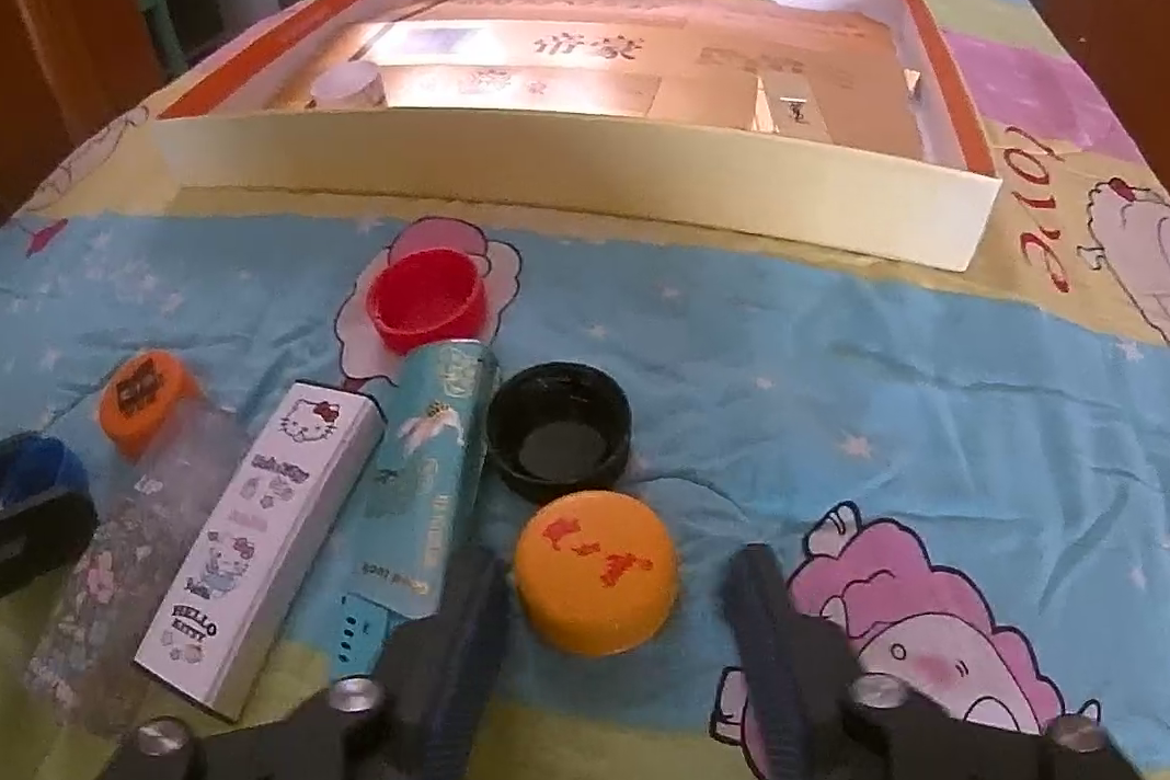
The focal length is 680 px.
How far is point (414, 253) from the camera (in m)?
0.171
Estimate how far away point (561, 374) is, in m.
0.145
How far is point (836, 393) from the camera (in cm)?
15.3
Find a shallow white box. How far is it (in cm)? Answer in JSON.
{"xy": [218, 621], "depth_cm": 10.8}
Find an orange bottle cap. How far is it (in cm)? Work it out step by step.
Pixel: (595, 561)
Opposite edges: (570, 494), (623, 651)
Size in the image = √((623 − 570)² + (651 − 494)²) = 166 px
Actual size ≈ 3.1 cm
Distance from the camera = focal length × actual size ÷ size in the image = 680 × 3.1 ÷ 166 = 12.7 cm
